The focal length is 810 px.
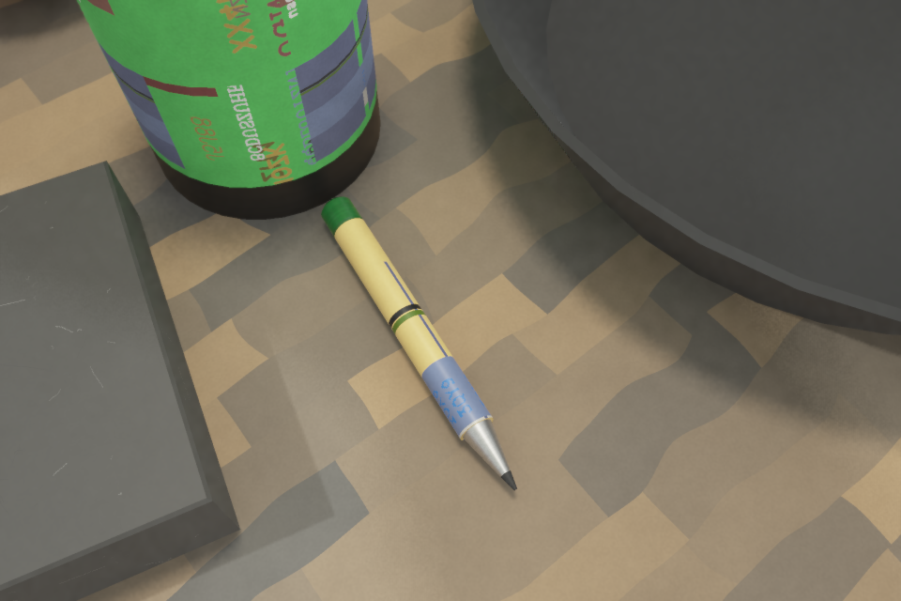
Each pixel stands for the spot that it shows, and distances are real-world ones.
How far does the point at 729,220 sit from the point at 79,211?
16.7 centimetres

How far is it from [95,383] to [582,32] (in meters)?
0.176

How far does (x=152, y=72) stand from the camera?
179 millimetres

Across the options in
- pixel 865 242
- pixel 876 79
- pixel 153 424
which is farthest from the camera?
pixel 876 79

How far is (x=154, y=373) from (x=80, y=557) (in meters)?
0.039

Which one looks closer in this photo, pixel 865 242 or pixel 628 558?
pixel 628 558

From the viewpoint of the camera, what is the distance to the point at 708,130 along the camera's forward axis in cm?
23.5

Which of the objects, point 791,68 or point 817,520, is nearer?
point 817,520

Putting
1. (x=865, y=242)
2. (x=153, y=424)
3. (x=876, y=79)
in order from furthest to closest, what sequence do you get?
(x=876, y=79) → (x=865, y=242) → (x=153, y=424)

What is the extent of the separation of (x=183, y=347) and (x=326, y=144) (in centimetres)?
6.4

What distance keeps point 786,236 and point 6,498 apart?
19.6cm

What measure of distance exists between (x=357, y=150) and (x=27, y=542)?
0.124 metres

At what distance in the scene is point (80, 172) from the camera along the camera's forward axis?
0.201 meters

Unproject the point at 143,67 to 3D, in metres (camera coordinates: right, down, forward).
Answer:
(-0.068, -0.051, 0.178)

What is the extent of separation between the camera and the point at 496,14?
209 mm

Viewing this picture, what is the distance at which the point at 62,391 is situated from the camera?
17.2cm

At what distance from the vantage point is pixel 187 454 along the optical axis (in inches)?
6.53

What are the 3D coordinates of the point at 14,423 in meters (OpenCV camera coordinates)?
(-0.091, 0.026, 0.169)

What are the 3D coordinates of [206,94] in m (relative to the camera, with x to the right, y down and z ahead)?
(-0.055, -0.046, 0.182)

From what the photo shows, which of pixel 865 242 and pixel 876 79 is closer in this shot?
pixel 865 242

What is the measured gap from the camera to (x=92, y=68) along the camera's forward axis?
0.253 meters

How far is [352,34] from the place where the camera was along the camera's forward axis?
19.3 cm

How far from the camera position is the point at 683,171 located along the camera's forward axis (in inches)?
8.99
